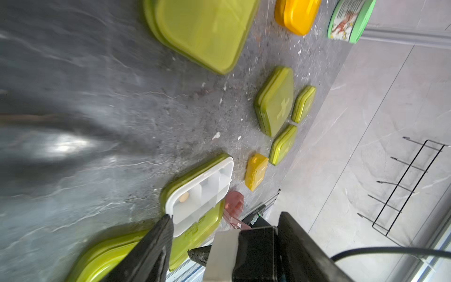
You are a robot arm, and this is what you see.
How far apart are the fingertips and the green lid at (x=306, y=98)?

12.6in.

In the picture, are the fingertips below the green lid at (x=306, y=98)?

Yes.

